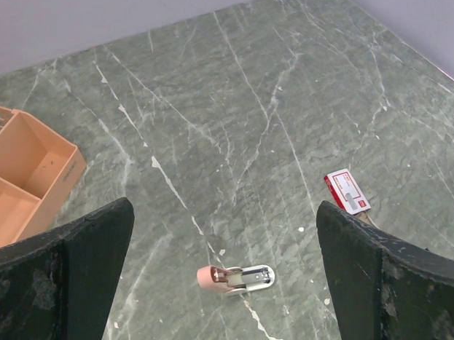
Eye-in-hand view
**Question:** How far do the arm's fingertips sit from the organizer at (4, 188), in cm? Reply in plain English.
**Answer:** 34.4 cm from the fingertips.

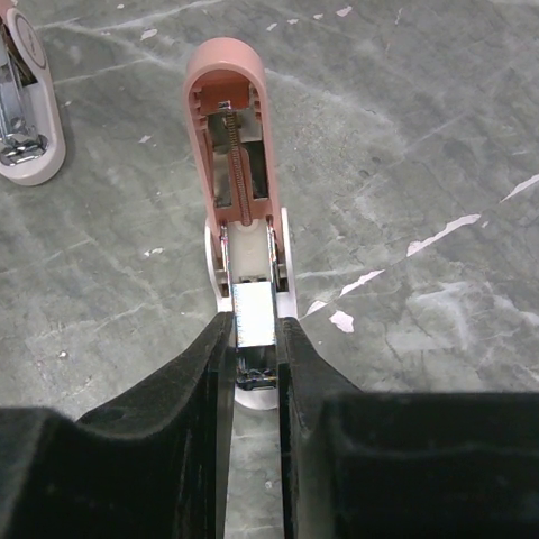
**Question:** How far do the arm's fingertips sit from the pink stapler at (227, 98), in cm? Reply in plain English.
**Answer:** 6.7 cm from the fingertips.

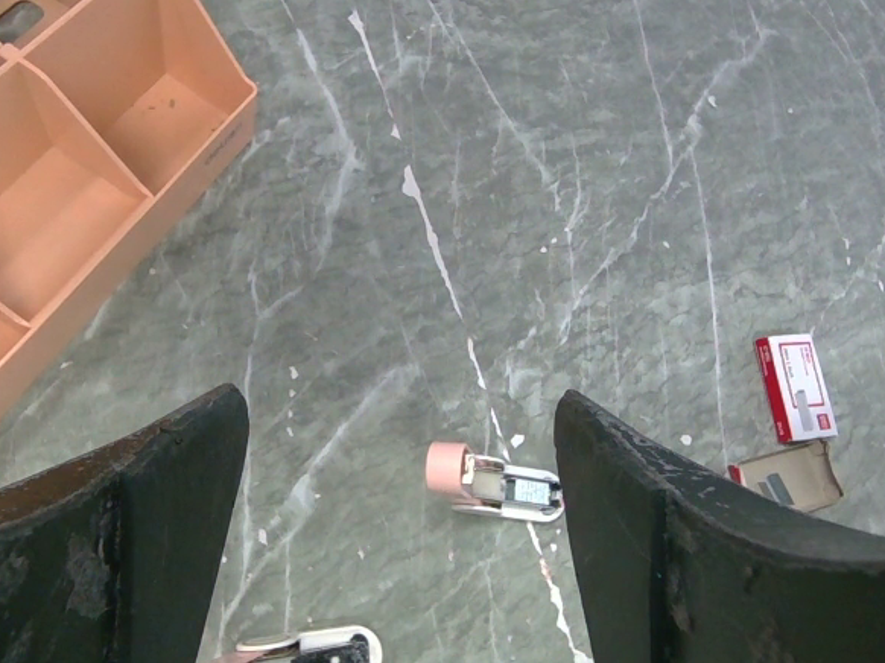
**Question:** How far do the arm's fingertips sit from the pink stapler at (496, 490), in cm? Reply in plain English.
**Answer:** 20.4 cm from the fingertips.

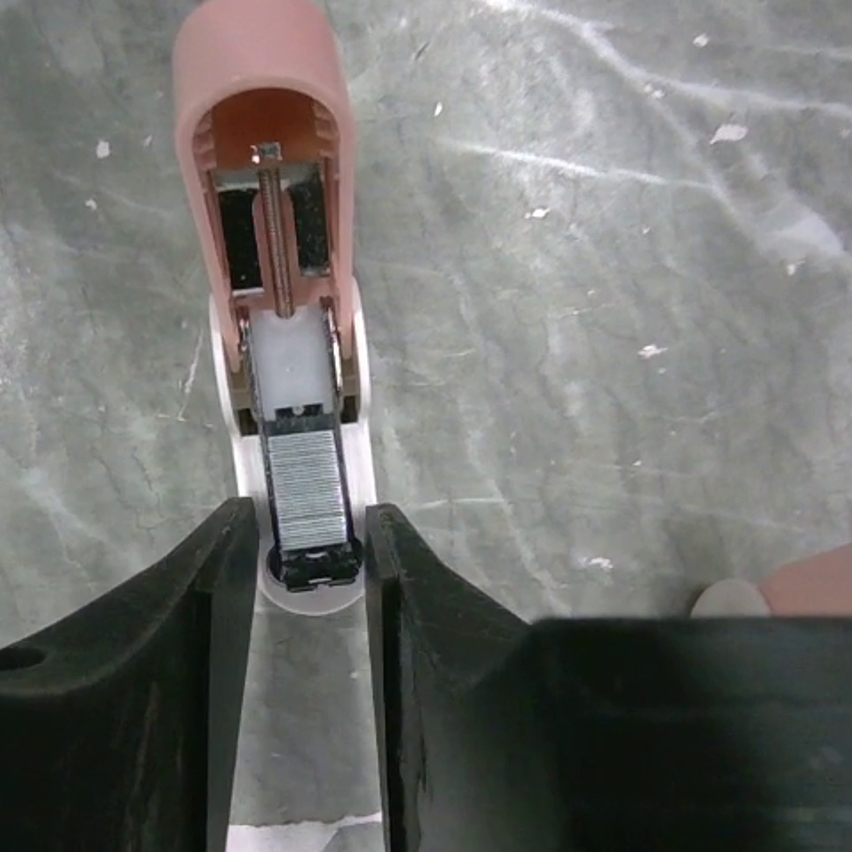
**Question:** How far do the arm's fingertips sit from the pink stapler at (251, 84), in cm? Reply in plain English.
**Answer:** 8.4 cm from the fingertips.

